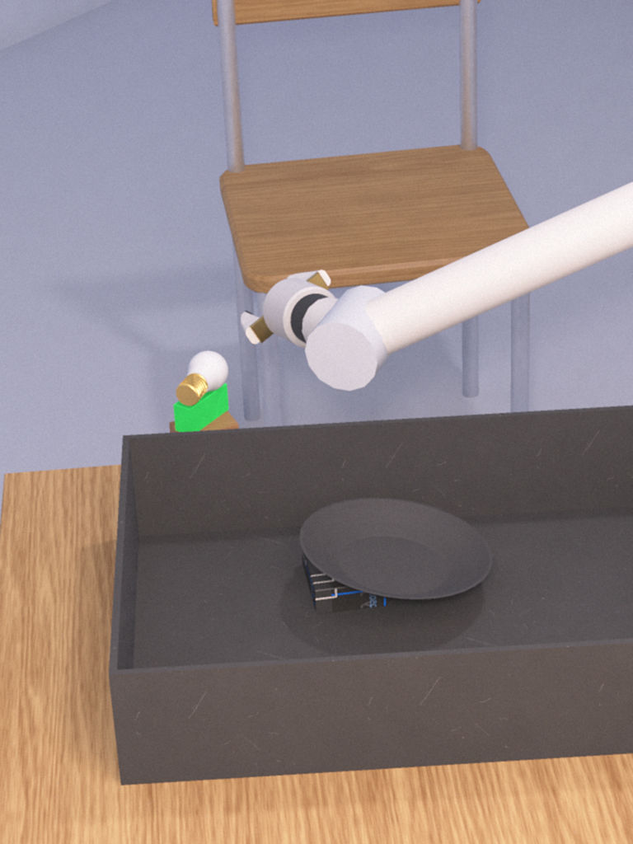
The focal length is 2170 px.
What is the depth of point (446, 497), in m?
2.23
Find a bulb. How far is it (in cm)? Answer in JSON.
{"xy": [202, 377], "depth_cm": 222.1}
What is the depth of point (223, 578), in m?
2.17
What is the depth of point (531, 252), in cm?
215.6
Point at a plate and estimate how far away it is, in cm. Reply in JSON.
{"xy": [396, 548], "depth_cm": 214.5}
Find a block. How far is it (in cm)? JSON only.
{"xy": [201, 410], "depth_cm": 224.4}
